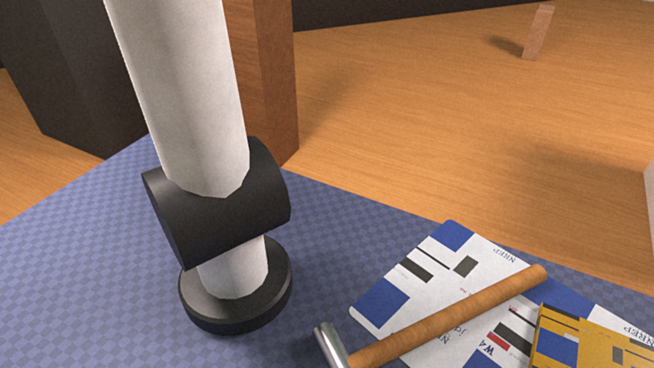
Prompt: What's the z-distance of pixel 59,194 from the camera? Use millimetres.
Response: 670

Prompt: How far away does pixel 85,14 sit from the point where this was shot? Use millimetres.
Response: 1455

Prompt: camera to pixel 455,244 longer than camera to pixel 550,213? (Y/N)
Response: N.

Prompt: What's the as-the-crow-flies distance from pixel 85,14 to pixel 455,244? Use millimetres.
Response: 1564

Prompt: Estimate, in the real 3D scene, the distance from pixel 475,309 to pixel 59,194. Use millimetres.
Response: 678

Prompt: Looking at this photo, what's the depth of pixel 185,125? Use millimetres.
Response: 322

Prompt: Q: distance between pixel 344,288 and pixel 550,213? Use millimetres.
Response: 1290

